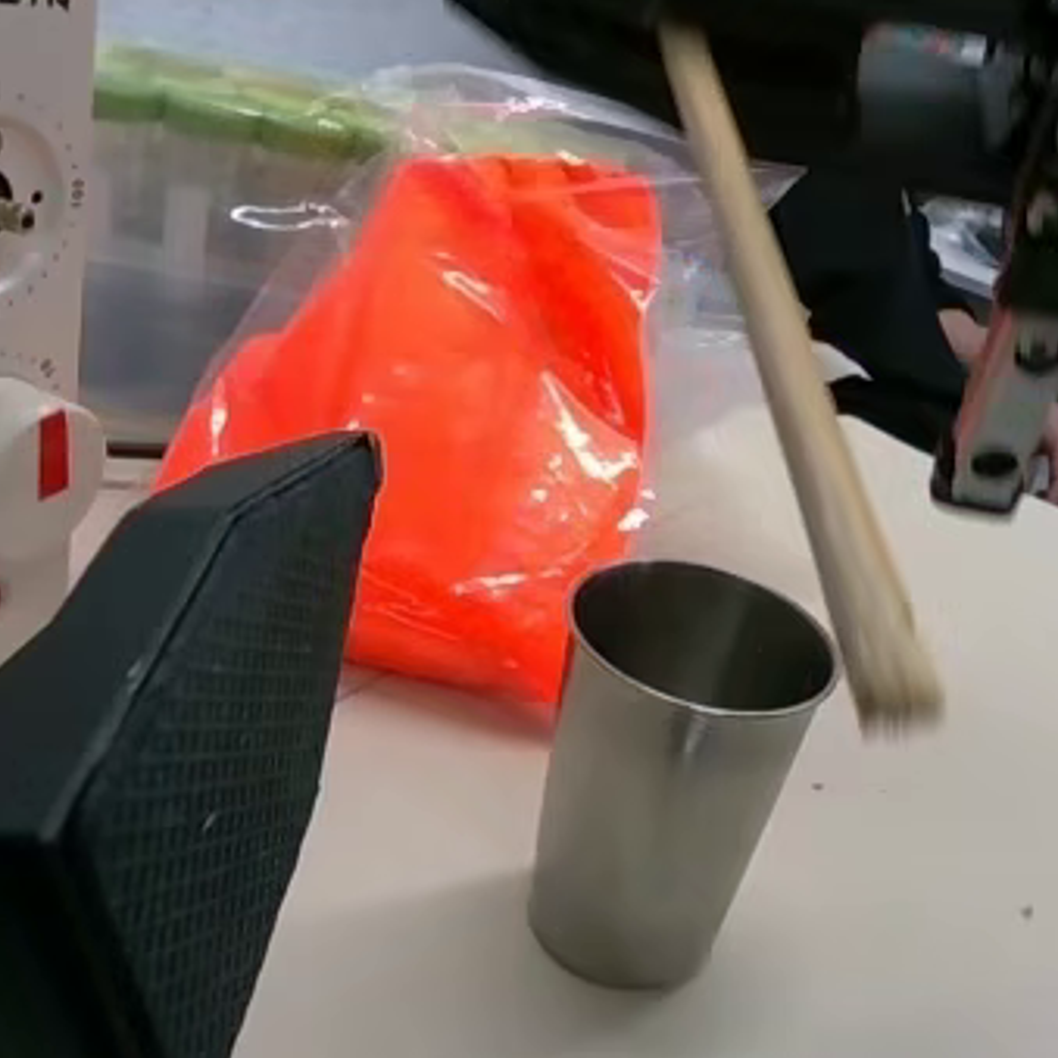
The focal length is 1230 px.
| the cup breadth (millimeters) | 51 |
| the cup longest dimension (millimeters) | 97 |
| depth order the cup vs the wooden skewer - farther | cup |
